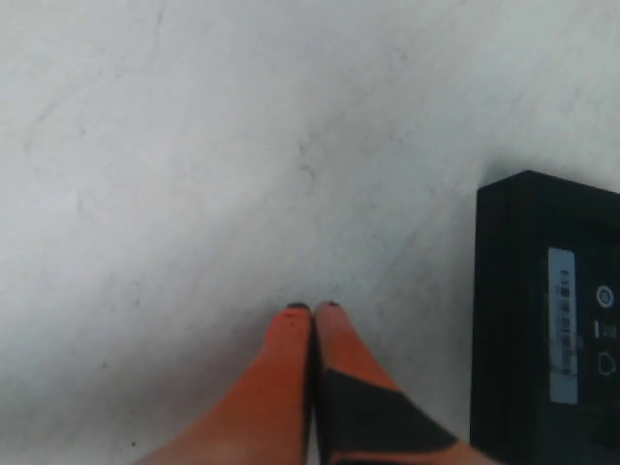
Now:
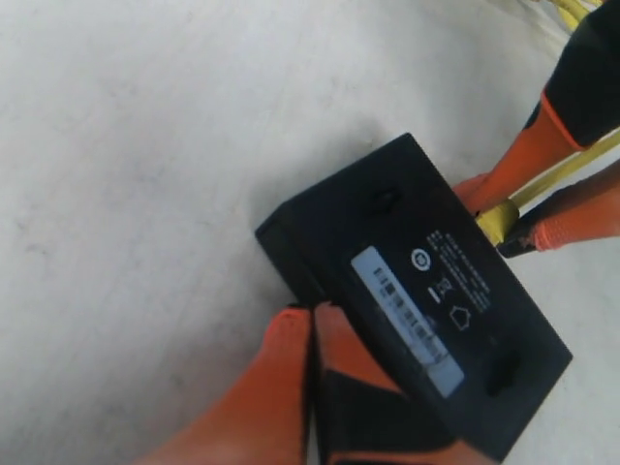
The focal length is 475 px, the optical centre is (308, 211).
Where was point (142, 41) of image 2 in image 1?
[421, 13]
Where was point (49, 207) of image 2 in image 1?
[324, 138]
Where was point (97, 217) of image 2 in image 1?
[354, 157]
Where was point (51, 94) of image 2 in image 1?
[344, 44]
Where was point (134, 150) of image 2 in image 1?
[392, 109]
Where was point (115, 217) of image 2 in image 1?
[367, 161]
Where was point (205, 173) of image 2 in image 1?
[443, 145]
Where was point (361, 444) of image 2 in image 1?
on the gripper
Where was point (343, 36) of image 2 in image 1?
[599, 47]
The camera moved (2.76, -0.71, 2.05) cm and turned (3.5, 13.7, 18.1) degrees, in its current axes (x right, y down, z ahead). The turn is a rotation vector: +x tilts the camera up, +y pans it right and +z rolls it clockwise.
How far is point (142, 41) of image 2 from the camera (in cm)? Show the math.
In image 1: (421, 13)
Lens distortion: small
Without the rotation = (421, 13) rotated by (-3.5, -13.7, -18.1) degrees = (246, 41)
Disparity in x = 246 - 142 = 104 px
Pixels from centre = 246 - 308 = -62 px
Depth = (focal length * move right - pixels from centre * move ahead) / disparity = (475 * 2.76 - (-62) * 2.05) / 104 = (1311 - (-127.1)) / 104 = 1438.1 / 104 = 13.8 cm
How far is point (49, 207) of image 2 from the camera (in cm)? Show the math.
In image 1: (324, 138)
Lens distortion: small
Without the rotation = (324, 138) rotated by (-3.5, -13.7, -18.1) degrees = (192, 182)
Disparity in x = 192 - 49 = 143 px
Pixels from centre = 192 - 308 = -116 px
Depth = (focal length * move right - pixels from centre * move ahead) / disparity = (475 * 2.76 - (-116) * 2.05) / 143 = (1311 - (-237.8)) / 143 = 1548.8 / 143 = 10.8 cm
